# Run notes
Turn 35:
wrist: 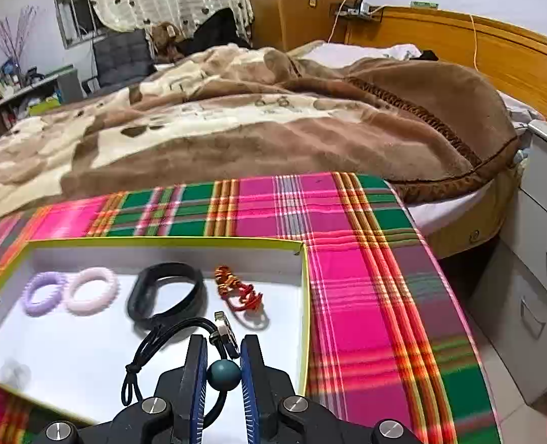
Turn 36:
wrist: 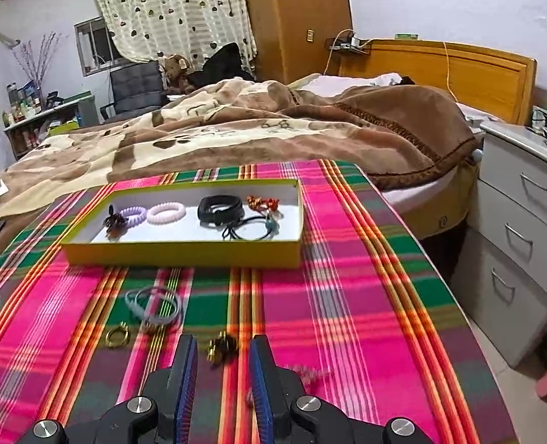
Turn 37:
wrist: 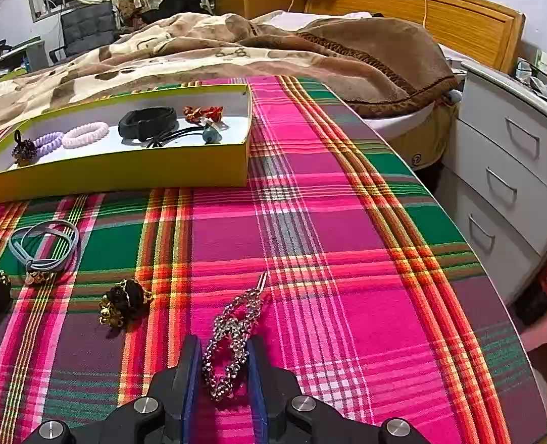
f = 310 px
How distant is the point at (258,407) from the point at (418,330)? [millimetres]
95 millimetres

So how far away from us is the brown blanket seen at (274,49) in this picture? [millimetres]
902 millimetres

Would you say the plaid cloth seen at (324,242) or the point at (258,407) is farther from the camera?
The plaid cloth seen at (324,242)

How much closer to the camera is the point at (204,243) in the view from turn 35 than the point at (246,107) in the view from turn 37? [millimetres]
77 millimetres

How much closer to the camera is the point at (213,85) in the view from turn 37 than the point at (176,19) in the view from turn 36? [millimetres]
1909 millimetres

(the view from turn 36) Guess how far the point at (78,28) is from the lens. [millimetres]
1998 millimetres

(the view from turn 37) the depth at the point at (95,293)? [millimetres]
139 millimetres

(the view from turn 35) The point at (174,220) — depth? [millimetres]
315 millimetres

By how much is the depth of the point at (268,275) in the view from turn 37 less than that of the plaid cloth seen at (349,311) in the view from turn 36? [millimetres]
93 millimetres

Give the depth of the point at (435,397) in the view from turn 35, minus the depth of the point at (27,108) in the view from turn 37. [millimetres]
-453 millimetres

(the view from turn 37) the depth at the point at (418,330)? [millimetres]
135 millimetres

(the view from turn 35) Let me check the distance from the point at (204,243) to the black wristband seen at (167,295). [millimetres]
51 millimetres

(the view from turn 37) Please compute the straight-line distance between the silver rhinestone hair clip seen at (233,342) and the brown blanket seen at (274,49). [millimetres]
992 millimetres

